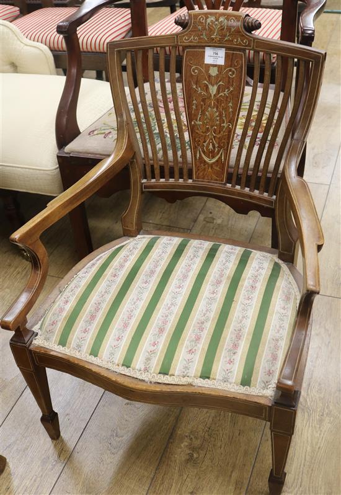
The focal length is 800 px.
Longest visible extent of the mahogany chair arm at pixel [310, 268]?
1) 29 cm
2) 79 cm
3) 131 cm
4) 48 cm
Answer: 4) 48 cm
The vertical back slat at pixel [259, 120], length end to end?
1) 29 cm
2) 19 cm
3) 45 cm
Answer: 1) 29 cm
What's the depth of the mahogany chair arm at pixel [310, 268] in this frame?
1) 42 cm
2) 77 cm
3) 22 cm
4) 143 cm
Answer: 4) 143 cm
